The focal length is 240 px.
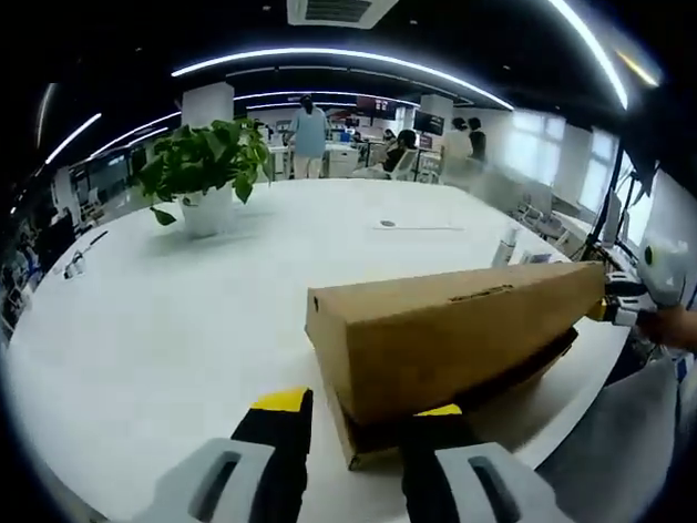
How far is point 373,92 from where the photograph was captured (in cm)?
492.3

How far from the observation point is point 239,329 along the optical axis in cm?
28.1

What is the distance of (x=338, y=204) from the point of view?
0.73 m

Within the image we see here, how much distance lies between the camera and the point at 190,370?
0.21 m

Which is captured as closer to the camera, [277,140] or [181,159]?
[181,159]

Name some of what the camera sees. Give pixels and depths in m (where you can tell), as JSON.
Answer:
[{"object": "potted plant", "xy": [204, 172], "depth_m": 0.396}, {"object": "white table", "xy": [181, 316], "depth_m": 0.288}, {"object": "brown cardboard shoe box", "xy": [458, 332]}]

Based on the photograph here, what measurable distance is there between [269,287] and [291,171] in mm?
2819

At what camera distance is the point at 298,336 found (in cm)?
28.2

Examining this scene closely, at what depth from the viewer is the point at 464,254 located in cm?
50.3

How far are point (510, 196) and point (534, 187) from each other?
0.58 metres

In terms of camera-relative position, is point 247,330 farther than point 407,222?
No

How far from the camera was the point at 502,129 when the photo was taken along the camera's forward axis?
379.6 centimetres

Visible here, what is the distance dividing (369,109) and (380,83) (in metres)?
3.05

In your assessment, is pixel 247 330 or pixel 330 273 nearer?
pixel 247 330

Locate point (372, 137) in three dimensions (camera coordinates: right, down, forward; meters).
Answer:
(0.329, -1.782, 3.006)

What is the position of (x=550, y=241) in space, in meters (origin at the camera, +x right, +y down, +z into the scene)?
(2.561, -0.343, 2.154)

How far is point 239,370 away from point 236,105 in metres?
6.67

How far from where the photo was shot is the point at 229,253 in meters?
0.45
